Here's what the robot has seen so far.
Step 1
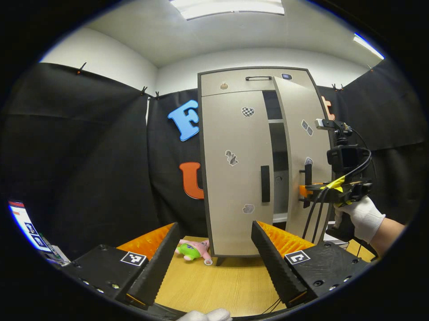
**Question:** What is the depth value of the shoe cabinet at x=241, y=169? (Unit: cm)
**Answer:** around 49.0 cm

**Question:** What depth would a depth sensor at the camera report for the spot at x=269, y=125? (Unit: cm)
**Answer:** around 49.7 cm

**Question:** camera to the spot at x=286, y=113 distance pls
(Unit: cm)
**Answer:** around 39.0 cm

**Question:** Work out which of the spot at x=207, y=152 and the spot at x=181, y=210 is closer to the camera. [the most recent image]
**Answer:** the spot at x=207, y=152

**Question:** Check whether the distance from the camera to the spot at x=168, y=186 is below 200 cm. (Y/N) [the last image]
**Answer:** Y

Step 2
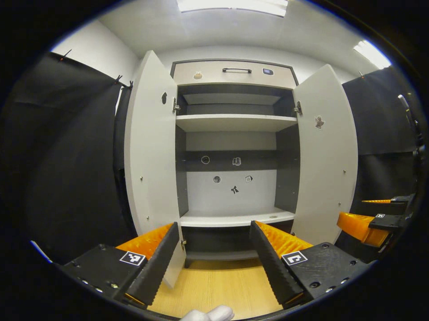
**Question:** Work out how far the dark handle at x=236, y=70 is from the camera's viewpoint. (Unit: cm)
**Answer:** around 43.0 cm

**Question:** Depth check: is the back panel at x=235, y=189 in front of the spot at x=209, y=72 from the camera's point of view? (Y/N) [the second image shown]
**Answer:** N

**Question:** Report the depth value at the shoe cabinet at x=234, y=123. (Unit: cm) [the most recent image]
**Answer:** around 51.3 cm

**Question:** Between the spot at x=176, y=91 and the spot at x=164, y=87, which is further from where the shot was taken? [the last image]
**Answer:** the spot at x=176, y=91

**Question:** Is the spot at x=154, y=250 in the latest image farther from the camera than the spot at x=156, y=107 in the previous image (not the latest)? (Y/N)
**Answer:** N

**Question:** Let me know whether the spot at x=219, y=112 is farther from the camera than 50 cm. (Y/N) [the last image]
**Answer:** Y

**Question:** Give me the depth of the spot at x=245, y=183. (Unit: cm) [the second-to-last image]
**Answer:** around 49.0 cm

